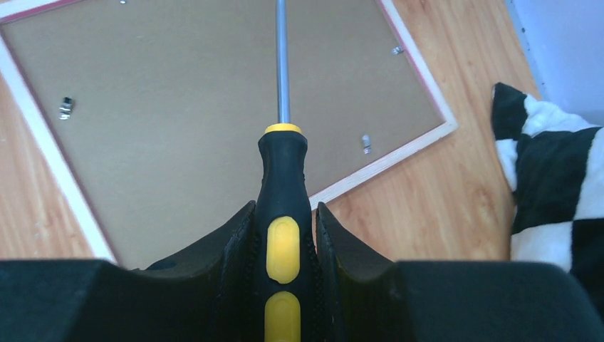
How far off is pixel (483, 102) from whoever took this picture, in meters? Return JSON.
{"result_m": 0.427}
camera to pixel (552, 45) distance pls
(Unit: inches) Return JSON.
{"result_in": 17.6}
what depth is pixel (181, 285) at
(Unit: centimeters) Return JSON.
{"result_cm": 5.2}
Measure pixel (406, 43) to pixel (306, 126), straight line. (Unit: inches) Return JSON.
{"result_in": 7.3}
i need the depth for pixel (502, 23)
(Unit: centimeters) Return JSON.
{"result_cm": 45.2}
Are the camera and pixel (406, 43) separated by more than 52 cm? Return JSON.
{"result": false}
